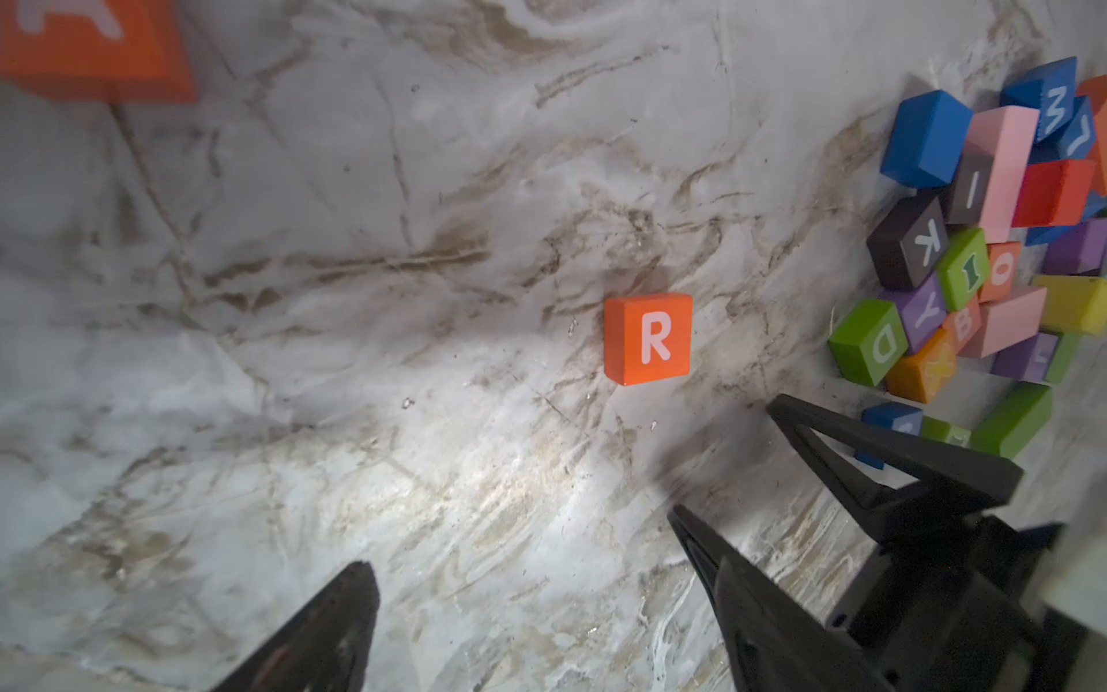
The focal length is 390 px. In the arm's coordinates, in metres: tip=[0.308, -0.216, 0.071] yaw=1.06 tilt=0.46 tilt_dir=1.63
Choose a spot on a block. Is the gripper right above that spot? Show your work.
Block: pixel (90, 48)
Spot straight below the gripper: (489, 468)
Offset right in the picture ~ -0.082 m
Offset up in the picture ~ 0.111 m
Picture right, in the arm's axes = (cos(yaw), sin(yaw)) = (cos(1.06), sin(1.06)) = (0.489, 0.872)
Picture up, in the arm's axes = (-sin(yaw), cos(yaw)) = (-0.872, 0.489)
Move = offset right * picture right + offset up * picture up = -0.082 * (0.489, 0.872) + 0.111 * (-0.872, 0.489) = (-0.137, -0.017) m
Target = tip + move = (0.308, -0.216) + (-0.137, -0.017) = (0.171, -0.233) m
Distance to move = sqrt((-0.137)**2 + (-0.017)**2) = 0.138 m
Lined up (within 0.02 m)? 0.138 >= 0.02, so no
